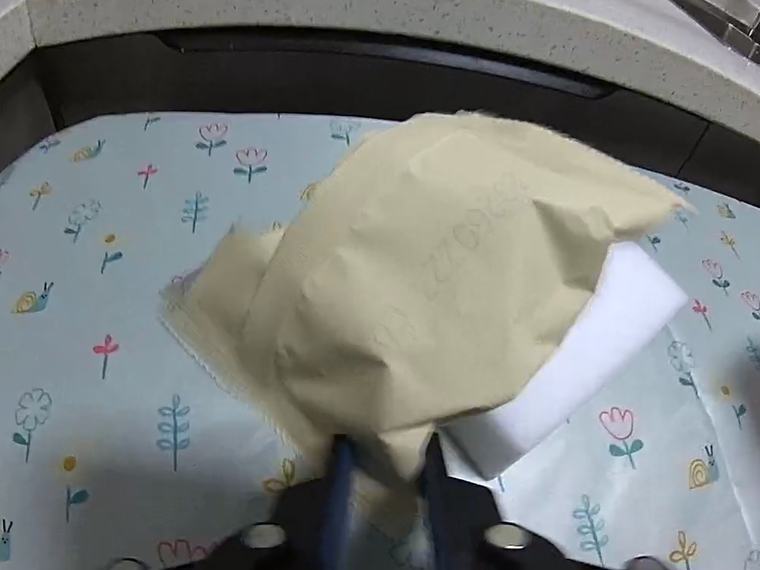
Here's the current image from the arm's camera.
If the photo is flipped horizontally, on which side of the crumpled beige paper wrapper would the white rectangular foam sponge block located at [596, 365] appear: left or right?
Answer:
left
After rotating the image 180 degrees, is the crumpled beige paper wrapper on the left or right of the white rectangular foam sponge block located at [596, 365]?
Answer:
right
